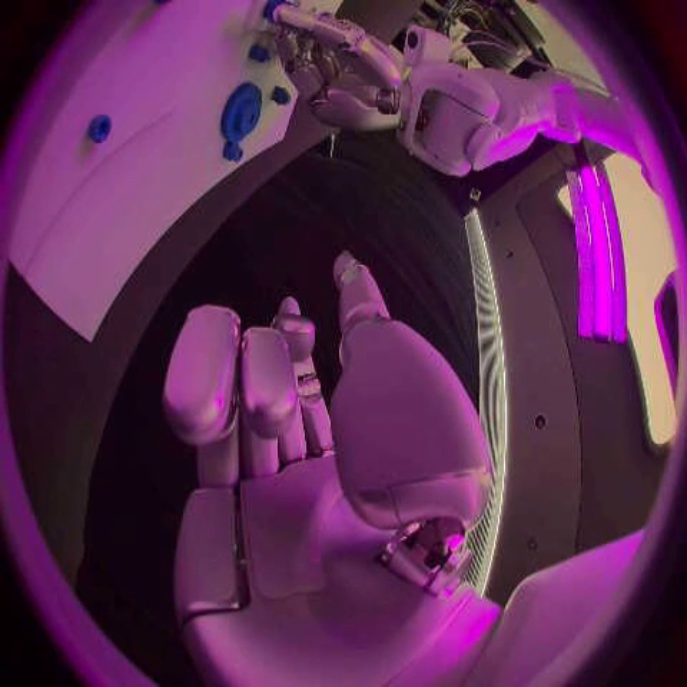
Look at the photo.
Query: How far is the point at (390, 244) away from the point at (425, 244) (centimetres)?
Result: 44.3
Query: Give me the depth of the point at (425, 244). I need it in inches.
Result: 50.1
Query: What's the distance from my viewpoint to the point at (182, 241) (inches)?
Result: 8.0
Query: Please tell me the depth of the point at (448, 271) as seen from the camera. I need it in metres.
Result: 1.375
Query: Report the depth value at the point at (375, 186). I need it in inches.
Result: 44.0
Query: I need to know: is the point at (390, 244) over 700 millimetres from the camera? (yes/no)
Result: yes
